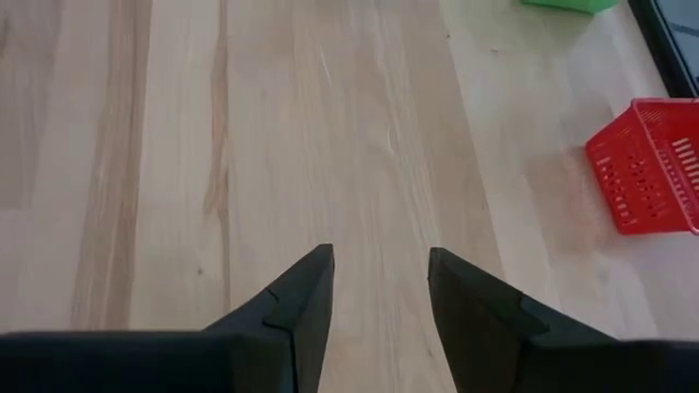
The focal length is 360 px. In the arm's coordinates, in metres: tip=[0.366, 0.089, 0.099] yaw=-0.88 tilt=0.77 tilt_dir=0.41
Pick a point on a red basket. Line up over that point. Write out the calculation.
Red basket: at (644, 151)
Spot straight below the gripper: (321, 295)
Offset right in the picture ≈ 0.245 m
Offset up in the picture ≈ 0.113 m
Picture right, in the arm's axes = (cos(yaw), sin(yaw)) = (cos(-0.88), sin(-0.88)) = (0.637, -0.771)
Picture up, in the arm's axes = (-sin(yaw), cos(yaw)) = (0.771, 0.637)
Move = offset right × picture right + offset up × picture up = 0.245 × (0.637, -0.771) + 0.113 × (0.771, 0.637) = (0.243, -0.117) m
Target = tip + move = (0.366, 0.089) + (0.243, -0.117) = (0.609, -0.028) m
Length of the move = √(0.243² + (-0.117)²) = 0.270 m
Lined up before the move (within 0.02 m)? 0.270 ≥ 0.02, so no
